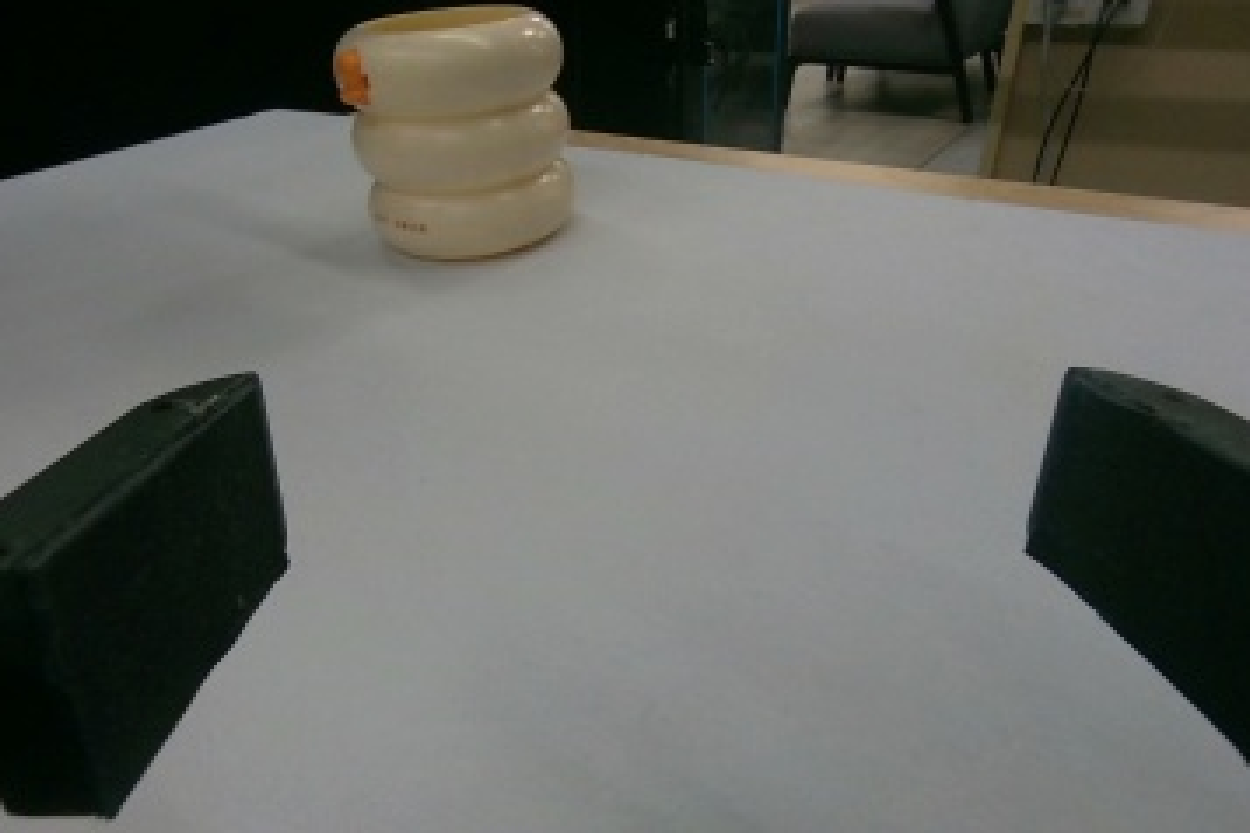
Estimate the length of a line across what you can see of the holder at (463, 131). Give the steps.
Actual span ≈ 9.6 cm
Edge pixels: (354, 142), (567, 123)
Apparent span = √((567 − 354)² + (142 − 123)²) = 214 px
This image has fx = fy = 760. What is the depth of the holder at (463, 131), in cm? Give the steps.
Depth = focal length × actual span ÷ apparent span = 760 × 9.6 ÷ 214 = 34.1 cm
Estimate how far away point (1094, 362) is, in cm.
25.2
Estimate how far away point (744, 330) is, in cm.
28.9
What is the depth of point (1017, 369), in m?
0.253
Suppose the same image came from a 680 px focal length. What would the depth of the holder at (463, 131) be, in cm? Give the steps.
Depth = focal length × actual span ÷ apparent span = 680 × 9.6 ÷ 214 = 30.5 cm
